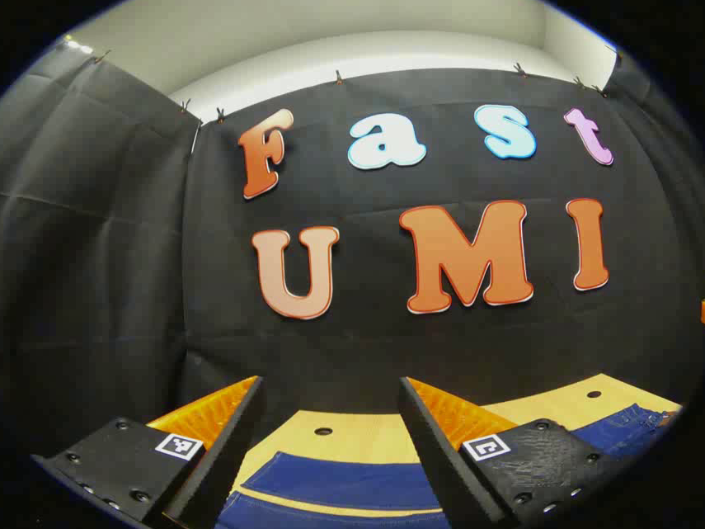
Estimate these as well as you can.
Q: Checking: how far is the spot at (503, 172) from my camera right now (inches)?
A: 23.4 inches
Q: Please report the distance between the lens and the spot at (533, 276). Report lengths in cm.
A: 58.7 centimetres
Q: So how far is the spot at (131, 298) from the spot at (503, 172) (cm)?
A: 122.8 centimetres
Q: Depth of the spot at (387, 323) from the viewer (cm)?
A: 73.6 centimetres
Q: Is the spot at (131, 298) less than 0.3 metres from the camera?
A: no
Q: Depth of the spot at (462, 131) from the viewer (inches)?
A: 24.6 inches
